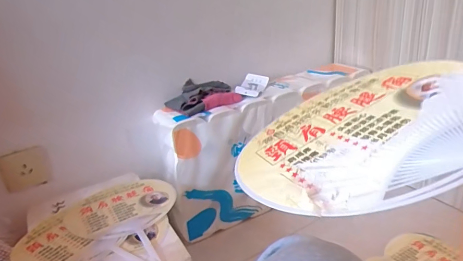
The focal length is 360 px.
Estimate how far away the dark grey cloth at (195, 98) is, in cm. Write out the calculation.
Endpoints: (164, 104), (230, 87)
True size ~ 17.2 cm
Size in pixels = sqrt((230 - 164)**2 + (104 - 87)**2) = 68 px
Depth = focal length * true size / size in pixels = 360 * 17.2 / 68 = 91.1 cm
